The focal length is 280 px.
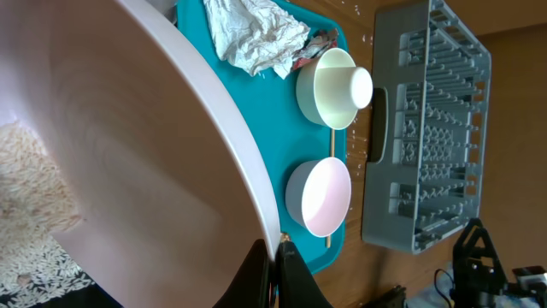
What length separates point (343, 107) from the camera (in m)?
0.391

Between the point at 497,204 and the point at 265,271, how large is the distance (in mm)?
1124

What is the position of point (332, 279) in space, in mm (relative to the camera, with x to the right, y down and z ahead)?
(110, 236, 524)

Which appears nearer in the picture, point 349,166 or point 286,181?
point 286,181

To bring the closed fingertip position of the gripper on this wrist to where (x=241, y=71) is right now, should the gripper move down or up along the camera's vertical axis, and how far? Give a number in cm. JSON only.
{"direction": "up", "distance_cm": 13.8}

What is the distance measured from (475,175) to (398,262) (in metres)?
0.371

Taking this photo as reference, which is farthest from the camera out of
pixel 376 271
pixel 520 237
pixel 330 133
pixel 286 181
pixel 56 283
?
pixel 520 237

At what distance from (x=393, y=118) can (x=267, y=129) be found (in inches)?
11.32

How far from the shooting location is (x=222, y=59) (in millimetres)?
322

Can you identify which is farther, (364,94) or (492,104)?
(492,104)

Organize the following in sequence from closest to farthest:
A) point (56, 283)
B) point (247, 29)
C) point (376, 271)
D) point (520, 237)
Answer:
point (56, 283), point (247, 29), point (376, 271), point (520, 237)

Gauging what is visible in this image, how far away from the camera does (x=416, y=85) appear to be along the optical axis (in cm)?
50.9

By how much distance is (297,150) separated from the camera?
1.401 feet

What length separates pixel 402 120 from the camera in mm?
527

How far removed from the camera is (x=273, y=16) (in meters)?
0.314

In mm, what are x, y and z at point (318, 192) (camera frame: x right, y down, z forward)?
(73, 63, 462)

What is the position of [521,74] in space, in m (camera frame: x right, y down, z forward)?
(0.791, -0.255, 0.878)

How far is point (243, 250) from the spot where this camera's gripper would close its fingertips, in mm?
19

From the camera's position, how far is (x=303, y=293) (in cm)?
6.0

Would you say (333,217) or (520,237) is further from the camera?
(520,237)

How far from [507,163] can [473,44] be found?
0.433 metres

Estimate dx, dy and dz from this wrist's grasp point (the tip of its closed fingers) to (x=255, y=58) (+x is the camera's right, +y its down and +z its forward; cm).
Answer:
(-2.0, -14.4, 22.4)

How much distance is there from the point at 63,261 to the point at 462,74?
3.269 ft

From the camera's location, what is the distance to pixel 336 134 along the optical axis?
0.487 metres

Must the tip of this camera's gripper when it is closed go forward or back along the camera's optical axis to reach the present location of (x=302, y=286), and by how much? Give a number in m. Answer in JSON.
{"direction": "back", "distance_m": 0.032}

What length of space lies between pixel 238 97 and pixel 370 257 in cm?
47.8

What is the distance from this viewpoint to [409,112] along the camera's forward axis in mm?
518
